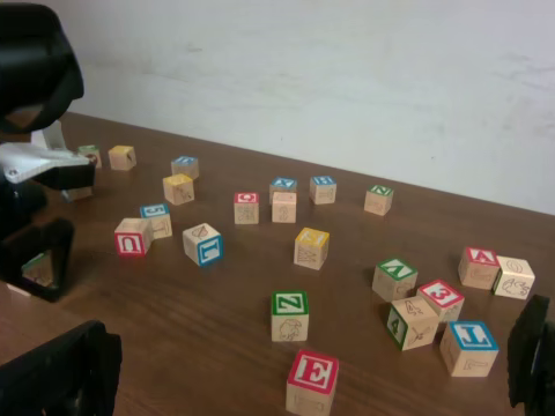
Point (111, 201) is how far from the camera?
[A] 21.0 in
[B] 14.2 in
A
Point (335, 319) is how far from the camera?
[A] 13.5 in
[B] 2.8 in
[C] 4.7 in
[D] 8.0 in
A
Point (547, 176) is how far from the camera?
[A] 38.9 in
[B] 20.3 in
B
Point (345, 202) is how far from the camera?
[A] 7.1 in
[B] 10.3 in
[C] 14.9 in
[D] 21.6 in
D
